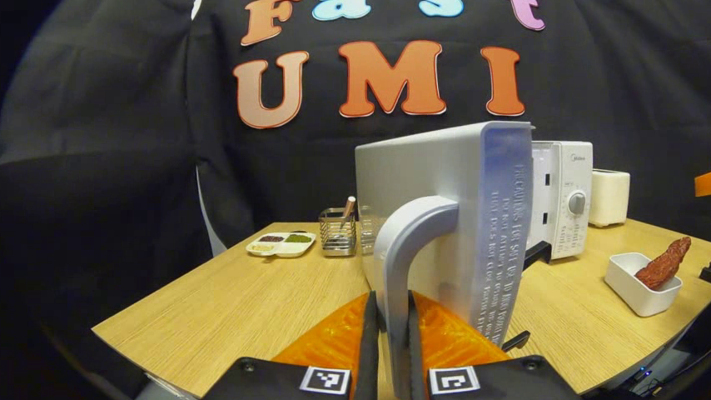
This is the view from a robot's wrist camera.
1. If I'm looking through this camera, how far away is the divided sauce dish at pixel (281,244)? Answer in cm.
The depth is 66.0cm.
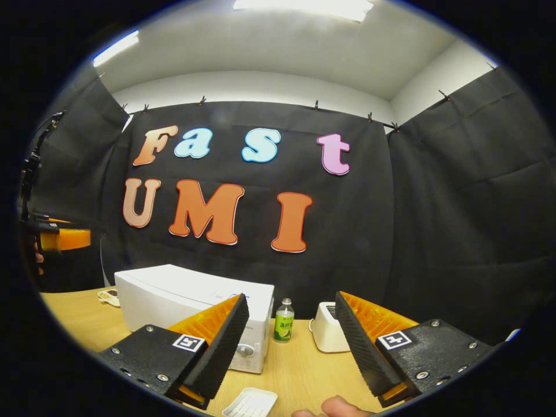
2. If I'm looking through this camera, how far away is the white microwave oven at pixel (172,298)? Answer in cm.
The depth is 34.0cm.
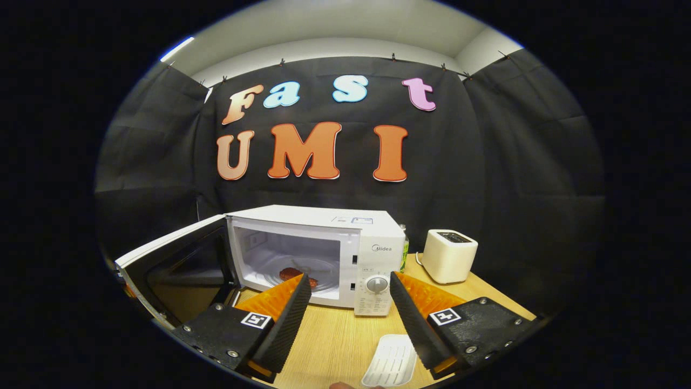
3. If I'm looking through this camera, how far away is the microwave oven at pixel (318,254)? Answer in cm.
The depth is 60.9cm.
